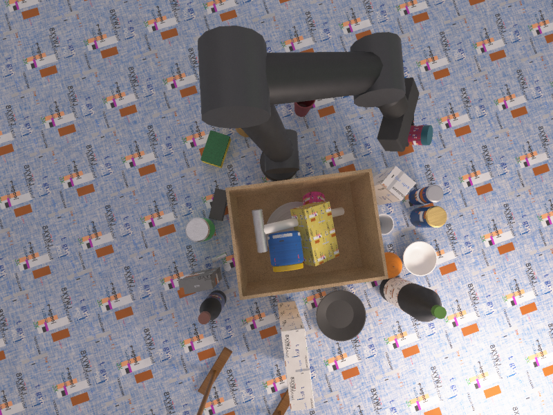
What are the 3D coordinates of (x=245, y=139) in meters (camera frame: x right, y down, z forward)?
(-0.106, -0.229, 1.139)

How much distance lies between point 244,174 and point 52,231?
654 millimetres

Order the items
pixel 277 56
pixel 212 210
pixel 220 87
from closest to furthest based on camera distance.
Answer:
pixel 220 87
pixel 277 56
pixel 212 210

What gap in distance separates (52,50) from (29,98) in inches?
7.06

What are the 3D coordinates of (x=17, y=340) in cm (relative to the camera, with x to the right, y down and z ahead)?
(-82.9, 42.6, 108.3)

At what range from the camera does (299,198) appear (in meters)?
1.129

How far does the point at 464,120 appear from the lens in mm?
1162

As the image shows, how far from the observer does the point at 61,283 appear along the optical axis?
1.096 metres

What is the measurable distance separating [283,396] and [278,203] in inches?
24.43

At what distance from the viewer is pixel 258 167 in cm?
113.4

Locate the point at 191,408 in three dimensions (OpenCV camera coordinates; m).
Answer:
(-0.272, 0.644, 1.084)

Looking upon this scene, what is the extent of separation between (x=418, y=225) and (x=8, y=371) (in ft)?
4.566

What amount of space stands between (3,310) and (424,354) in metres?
1.371

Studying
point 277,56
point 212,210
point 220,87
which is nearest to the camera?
point 220,87

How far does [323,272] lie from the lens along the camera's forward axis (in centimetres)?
111.7

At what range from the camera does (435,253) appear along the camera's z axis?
110.3cm

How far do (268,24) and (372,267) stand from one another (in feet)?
2.888

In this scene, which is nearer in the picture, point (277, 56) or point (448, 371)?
point (277, 56)

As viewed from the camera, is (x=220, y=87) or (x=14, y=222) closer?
(x=220, y=87)

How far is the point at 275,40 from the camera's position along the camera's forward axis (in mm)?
1161

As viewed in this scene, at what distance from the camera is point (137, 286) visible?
110.2 centimetres

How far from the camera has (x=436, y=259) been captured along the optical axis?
1100 millimetres
